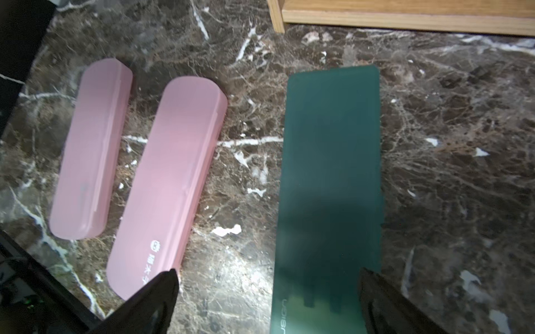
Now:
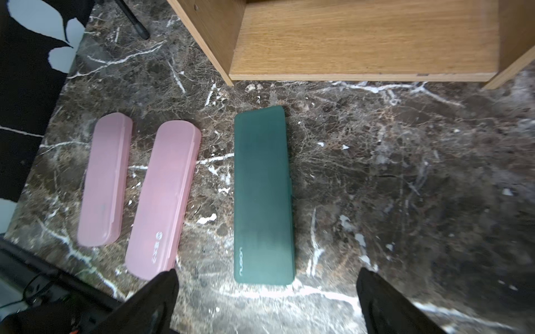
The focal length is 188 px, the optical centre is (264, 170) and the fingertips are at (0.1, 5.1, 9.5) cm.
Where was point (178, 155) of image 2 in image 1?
[192, 129]
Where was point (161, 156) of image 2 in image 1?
[167, 126]
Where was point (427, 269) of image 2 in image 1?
out of view
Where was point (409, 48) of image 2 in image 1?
out of view
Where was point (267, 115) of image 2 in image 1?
[351, 78]
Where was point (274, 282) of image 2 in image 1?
out of view
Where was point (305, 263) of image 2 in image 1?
out of view
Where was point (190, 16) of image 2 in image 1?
out of view
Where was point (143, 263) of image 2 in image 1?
[131, 275]
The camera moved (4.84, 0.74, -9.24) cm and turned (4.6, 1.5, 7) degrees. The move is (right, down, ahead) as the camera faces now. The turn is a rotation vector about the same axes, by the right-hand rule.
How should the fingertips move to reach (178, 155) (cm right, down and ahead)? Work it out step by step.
Match in image 1: (192, 129)
Lens distortion: small
Corrected for the turn = (192, 129) rotated by (-4.6, -1.5, -7) degrees = (184, 153)
Shift in x = 184 - 178 = 6 px, too small to triangulate
Depth ≈ 27.9 cm
Right of the camera ≈ -12.9 cm
Down from the camera ≈ -2.1 cm
From the fingertips = (right, down, depth) - fingertips = (-12.9, -2.1, 27.9) - (0.1, 5.1, 9.5) = (-13.0, -7.2, 18.4) cm
Would closing now pinch that exact spot? no
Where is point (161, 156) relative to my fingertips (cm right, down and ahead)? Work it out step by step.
Match in image 1: (167, 126)
Lens distortion: small
Corrected for the turn = (167, 126) rotated by (-4.6, -1.5, -7) degrees = (158, 153)
Shift in x = 158 - 161 = -3 px, too small to triangulate
Depth ≈ 29.0 cm
Right of the camera = (x - centre x) * depth / focal length = (161 - 264) * 29.0 / 188 = -15.9 cm
Down from the camera = (y - centre y) * depth / focal length = (156 - 170) * 29.0 / 188 = -2.2 cm
From the fingertips = (right, down, depth) - fingertips = (-15.9, -2.2, 29.0) - (0.1, 5.1, 9.5) = (-16.0, -7.3, 19.5) cm
Would closing now pinch that exact spot? no
